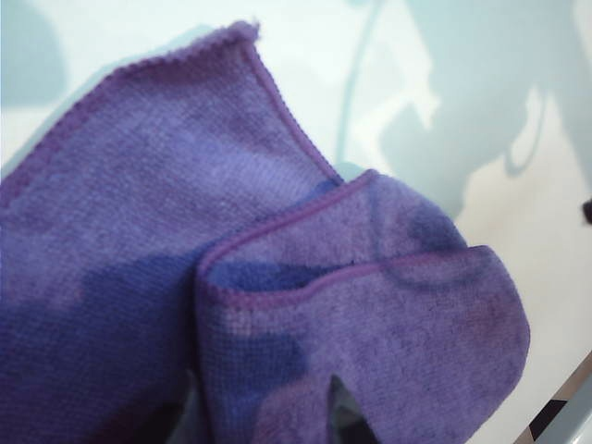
pixel x=128, y=227 → the cloth located at x=140, y=232 length: 0.003 m
Distance (pixel x=302, y=209, pixel x=169, y=313): 0.051 m
the cloth located at x=140, y=232 z distance from camera: 0.116 m
pixel x=463, y=180 → pixel x=162, y=413 length: 0.180 m
camera depth of pixel x=162, y=413: 0.081 m
deeper of pixel x=313, y=315 and pixel x=463, y=180: pixel x=463, y=180
Euclidean pixel x=254, y=83–pixel x=313, y=315: 0.073 m
